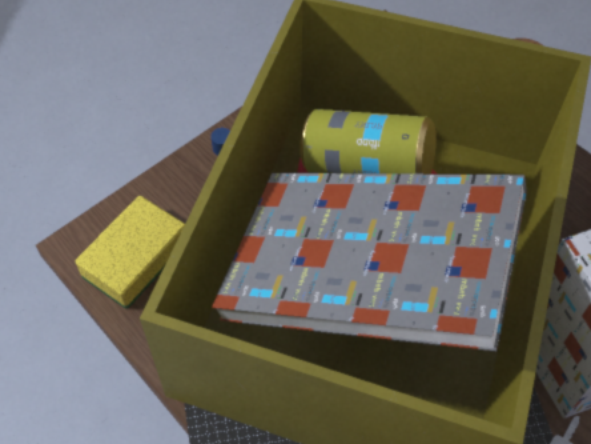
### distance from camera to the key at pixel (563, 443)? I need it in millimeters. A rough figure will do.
~759 millimeters

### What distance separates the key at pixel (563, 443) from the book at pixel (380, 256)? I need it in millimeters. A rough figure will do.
~266 millimeters

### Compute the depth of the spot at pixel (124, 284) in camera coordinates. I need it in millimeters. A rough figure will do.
~806 millimeters

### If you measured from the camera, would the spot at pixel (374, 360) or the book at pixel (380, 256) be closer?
The book at pixel (380, 256)

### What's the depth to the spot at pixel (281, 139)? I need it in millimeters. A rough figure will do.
~927 millimeters

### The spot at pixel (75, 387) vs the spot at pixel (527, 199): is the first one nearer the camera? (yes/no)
No

